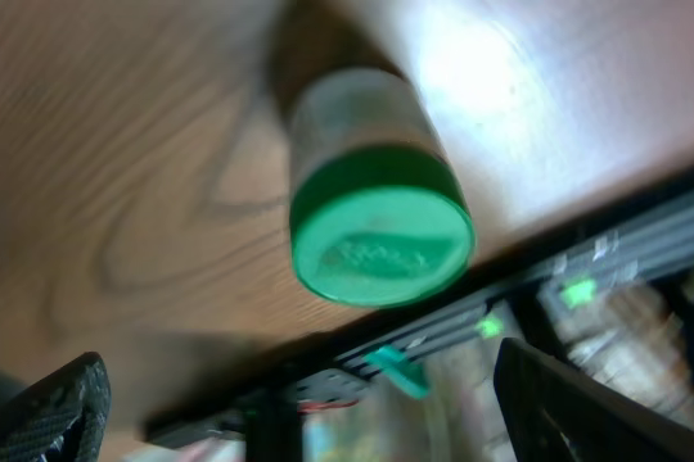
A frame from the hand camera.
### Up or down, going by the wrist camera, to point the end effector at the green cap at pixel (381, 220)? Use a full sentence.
In image space, the end effector points at the green cap at pixel (381, 220) after moving up.

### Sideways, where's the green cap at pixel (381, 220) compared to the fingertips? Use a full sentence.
Relative to the jaws, the side-to-side position of the green cap at pixel (381, 220) is 2.8 cm right.

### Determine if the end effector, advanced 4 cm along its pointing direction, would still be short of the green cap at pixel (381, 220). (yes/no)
yes

